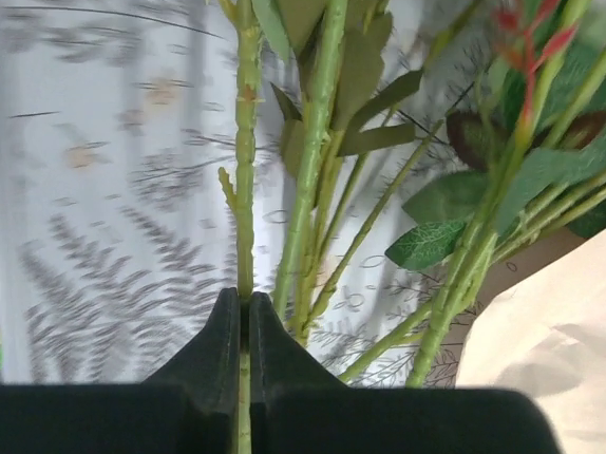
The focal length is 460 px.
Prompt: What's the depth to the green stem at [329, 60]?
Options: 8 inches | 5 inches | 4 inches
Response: 5 inches

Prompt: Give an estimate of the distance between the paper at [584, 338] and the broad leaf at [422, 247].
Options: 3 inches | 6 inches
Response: 3 inches

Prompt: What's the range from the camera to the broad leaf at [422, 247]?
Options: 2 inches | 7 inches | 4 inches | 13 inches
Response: 7 inches

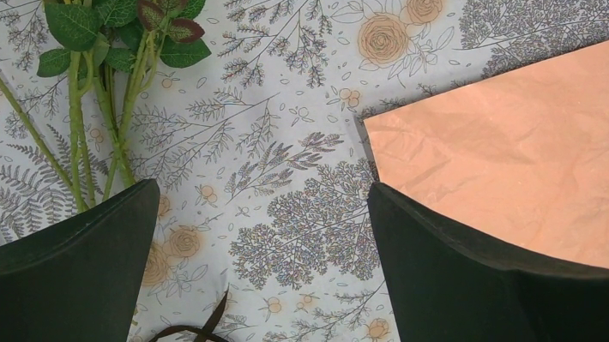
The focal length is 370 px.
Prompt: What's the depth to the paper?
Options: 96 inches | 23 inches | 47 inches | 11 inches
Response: 11 inches

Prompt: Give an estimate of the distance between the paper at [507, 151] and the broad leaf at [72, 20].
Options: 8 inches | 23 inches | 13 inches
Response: 13 inches

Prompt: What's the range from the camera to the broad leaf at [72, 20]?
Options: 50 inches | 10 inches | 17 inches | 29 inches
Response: 10 inches

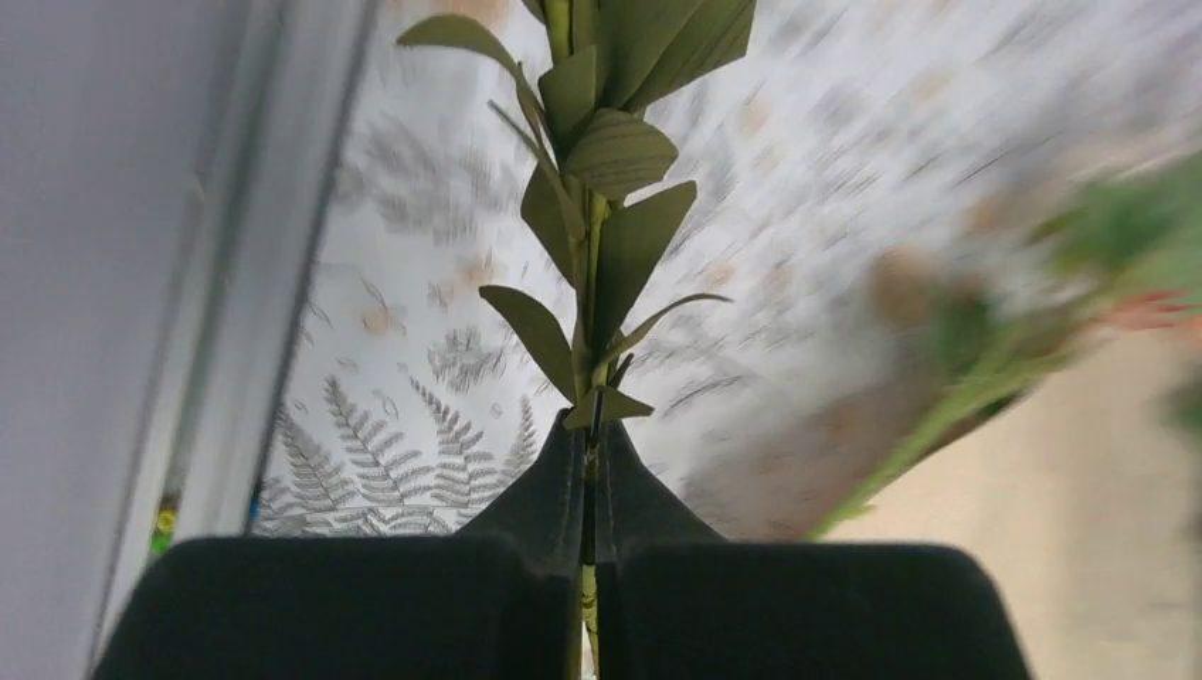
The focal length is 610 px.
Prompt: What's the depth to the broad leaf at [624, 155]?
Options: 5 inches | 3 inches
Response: 5 inches

